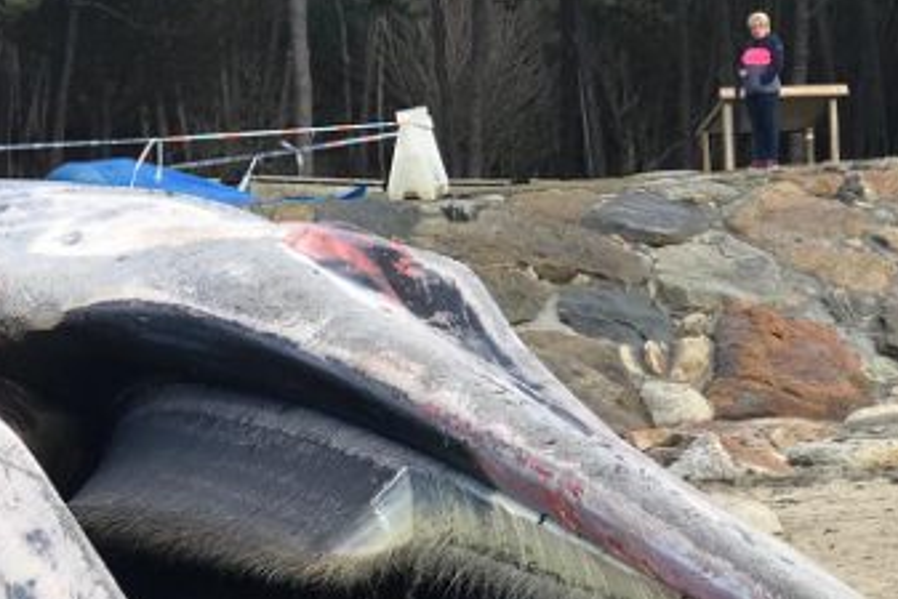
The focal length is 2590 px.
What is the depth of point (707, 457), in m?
11.844
